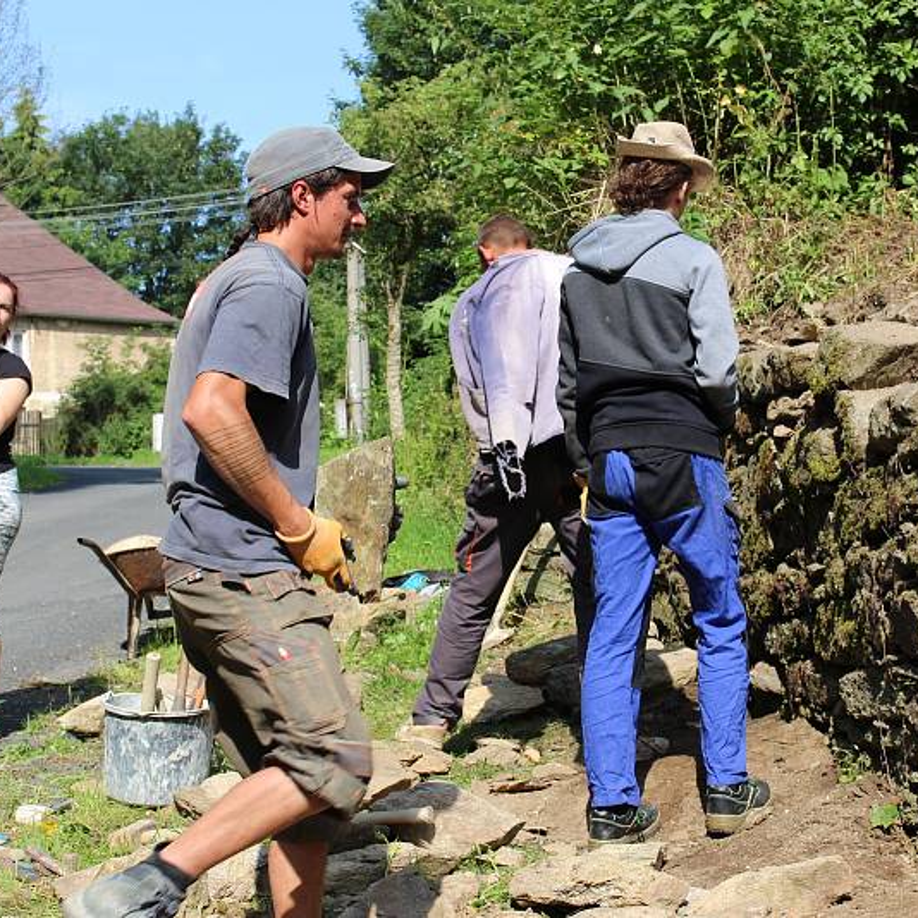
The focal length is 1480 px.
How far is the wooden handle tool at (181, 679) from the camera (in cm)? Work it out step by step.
Opposite edges: (184, 654), (178, 711)
Physical span parallel to the image plane: about 22.2 cm
Span in the image = sqrt((184 - 178)^2 + (711 - 654)^2) = 57 px
Distance = focal length * physical span / span in the image = 1480 * 22.2 / 57 = 576.4 cm
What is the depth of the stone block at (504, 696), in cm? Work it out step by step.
Opposite edges: (463, 704), (543, 694)
Physical span parallel to the image plane: about 36.6 cm
Span in the image = sqrt((543 - 463)^2 + (704 - 694)^2) = 81 px
Distance = focal length * physical span / span in the image = 1480 * 36.6 / 81 = 668.7 cm
